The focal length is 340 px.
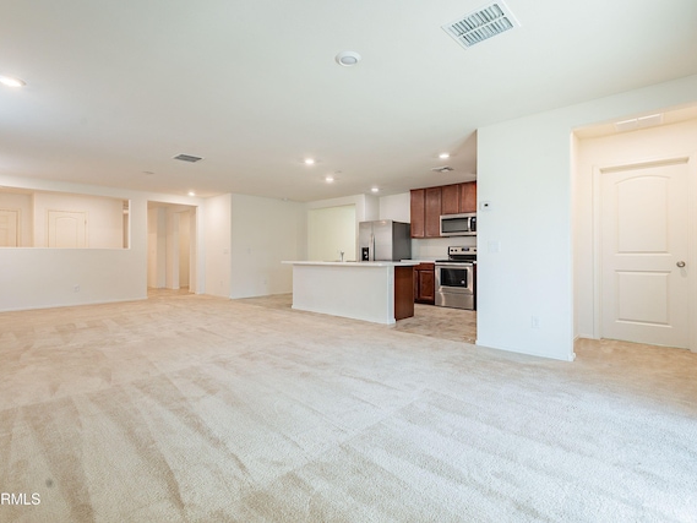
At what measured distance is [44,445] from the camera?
6.02 ft

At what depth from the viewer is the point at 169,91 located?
2.96 meters

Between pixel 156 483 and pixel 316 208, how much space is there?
8477 mm

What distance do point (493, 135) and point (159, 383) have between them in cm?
420

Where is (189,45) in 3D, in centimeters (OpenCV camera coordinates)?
(-111, -149, 231)

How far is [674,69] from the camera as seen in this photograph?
2.72 metres

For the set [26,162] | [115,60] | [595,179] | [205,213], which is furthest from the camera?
[205,213]

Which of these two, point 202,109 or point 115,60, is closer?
point 115,60

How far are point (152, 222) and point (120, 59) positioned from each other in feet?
30.1

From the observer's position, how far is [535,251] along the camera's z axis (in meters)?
3.61

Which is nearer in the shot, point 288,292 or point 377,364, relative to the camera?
point 377,364

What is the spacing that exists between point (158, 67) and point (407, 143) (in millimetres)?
2984

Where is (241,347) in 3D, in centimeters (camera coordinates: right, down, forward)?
(-122, 98, 381)

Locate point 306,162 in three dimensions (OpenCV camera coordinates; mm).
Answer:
(-676, -1601, 5405)

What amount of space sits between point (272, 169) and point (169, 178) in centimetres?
221

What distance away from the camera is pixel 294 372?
9.82 ft

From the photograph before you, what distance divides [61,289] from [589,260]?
30.8 feet

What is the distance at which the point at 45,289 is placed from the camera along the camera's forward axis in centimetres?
668

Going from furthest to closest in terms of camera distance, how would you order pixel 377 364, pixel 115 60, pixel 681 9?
pixel 377 364 → pixel 115 60 → pixel 681 9

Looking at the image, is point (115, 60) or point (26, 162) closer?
point (115, 60)

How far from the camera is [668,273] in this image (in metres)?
3.94

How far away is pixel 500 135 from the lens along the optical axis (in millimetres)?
3844

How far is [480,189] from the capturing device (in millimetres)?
3986
